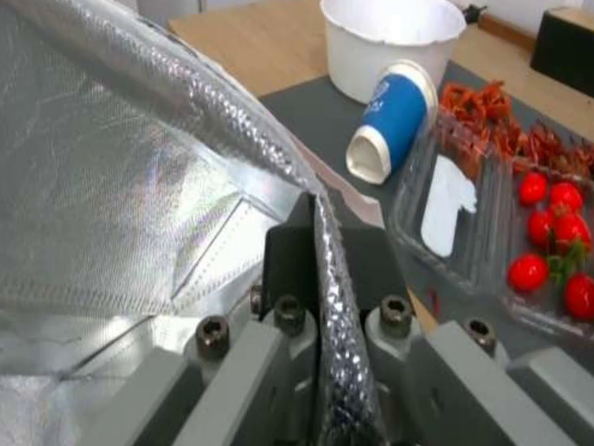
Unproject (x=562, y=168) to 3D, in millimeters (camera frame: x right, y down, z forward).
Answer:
(321, -50, 475)

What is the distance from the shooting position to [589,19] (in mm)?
671

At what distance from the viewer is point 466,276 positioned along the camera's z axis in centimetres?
35.8

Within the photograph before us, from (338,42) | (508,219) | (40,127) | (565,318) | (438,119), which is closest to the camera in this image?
(40,127)

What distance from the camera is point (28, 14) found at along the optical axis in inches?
5.23

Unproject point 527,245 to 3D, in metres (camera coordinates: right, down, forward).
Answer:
(0.243, 0.017, 0.416)

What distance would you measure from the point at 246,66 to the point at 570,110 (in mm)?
535

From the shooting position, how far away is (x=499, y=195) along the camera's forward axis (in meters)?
0.43

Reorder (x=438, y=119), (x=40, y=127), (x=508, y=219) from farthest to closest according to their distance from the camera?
1. (x=438, y=119)
2. (x=508, y=219)
3. (x=40, y=127)

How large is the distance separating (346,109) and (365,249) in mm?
496

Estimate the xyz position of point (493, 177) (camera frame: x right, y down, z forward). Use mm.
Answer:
(225, -39, 450)

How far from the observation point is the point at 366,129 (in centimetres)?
44.8

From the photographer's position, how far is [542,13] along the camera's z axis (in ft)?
2.47

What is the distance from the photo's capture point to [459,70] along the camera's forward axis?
695 mm

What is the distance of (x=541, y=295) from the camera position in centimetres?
37.1

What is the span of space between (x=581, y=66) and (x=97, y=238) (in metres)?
0.77

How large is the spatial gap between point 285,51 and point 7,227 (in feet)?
2.00

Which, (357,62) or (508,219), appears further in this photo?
(357,62)

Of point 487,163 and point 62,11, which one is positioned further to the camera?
point 487,163

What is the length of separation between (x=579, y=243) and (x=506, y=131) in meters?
0.18

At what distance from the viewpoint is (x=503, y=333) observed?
349 millimetres

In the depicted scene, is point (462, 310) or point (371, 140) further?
point (371, 140)

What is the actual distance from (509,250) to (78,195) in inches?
14.63
